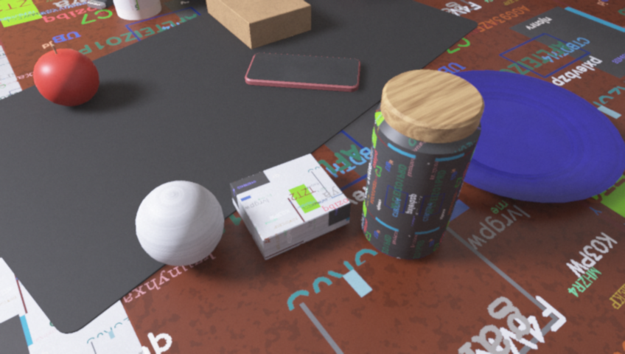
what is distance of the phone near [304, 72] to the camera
about 21.7 inches

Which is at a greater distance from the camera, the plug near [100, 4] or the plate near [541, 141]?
the plug

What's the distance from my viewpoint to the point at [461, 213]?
about 15.9 inches

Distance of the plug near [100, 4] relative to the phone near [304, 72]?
about 15.0 inches

